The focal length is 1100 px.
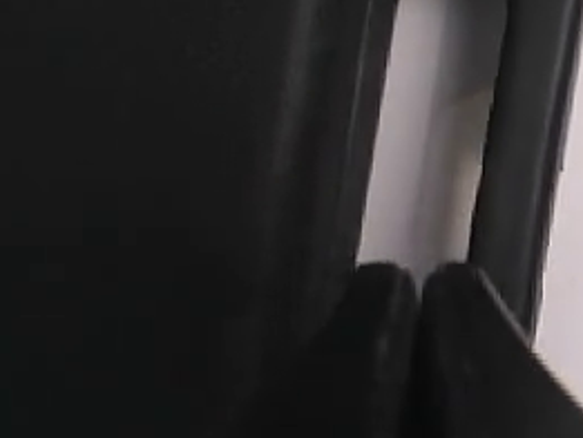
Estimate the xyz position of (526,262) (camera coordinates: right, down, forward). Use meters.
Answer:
(0.042, 0.008, 0.197)

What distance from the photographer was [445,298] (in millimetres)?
106

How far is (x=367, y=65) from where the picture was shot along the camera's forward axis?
0.206 meters

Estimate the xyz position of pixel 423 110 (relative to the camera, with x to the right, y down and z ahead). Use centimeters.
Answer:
(2.8, -2.3, 23.5)

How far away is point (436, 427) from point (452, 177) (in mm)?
144

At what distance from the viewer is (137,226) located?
19.8 centimetres

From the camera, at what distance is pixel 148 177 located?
0.196 m

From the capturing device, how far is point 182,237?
0.196m

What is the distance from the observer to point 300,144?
7.57 inches

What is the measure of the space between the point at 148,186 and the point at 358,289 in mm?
93

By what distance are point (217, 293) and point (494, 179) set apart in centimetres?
5.3

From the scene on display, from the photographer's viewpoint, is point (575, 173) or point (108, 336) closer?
point (108, 336)

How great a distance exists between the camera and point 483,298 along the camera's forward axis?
107mm

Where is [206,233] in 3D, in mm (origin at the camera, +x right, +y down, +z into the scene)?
(-15, 2, 195)

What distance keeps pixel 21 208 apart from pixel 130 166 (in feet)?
0.071

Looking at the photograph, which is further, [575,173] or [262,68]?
[575,173]

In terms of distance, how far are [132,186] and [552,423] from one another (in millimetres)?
125

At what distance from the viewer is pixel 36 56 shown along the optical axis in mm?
199

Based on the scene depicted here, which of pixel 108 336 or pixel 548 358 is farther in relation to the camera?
pixel 548 358

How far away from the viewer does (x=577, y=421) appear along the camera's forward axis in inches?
3.32

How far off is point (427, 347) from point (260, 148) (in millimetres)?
97
